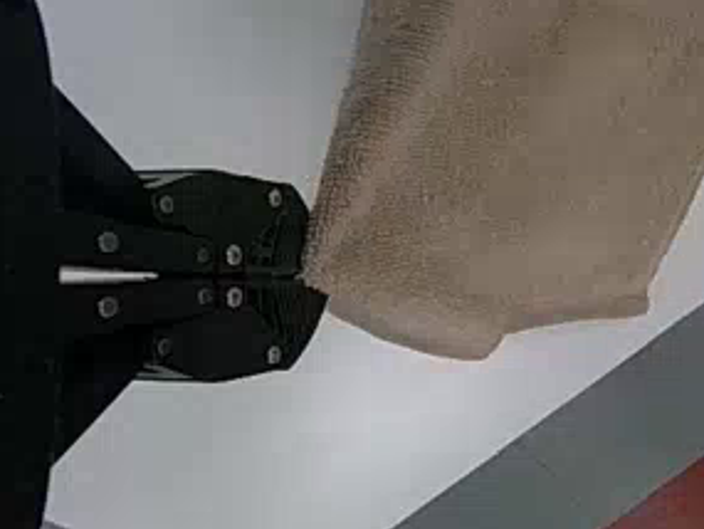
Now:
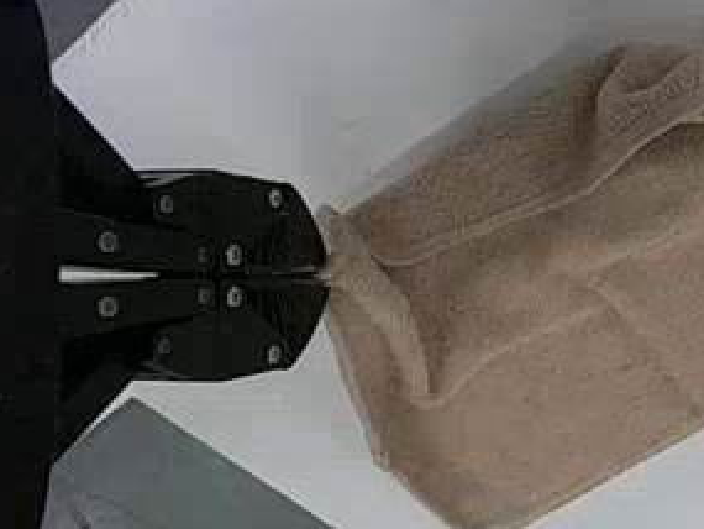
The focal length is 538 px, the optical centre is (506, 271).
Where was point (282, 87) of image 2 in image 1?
out of view
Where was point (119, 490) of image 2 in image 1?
out of view
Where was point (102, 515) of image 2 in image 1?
out of view
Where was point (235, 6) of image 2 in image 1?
out of view
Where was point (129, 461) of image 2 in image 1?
out of view
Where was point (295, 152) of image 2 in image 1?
out of view
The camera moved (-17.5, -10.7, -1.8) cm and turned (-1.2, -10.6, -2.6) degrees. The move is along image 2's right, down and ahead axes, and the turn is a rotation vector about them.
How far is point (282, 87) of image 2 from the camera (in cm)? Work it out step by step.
Same point in image 1: out of view, so can't triangulate
Estimated depth ≈ 25.0 cm
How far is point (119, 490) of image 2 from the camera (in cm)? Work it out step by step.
Same point in image 1: out of view, so can't triangulate
Estimated depth ≈ 151.0 cm
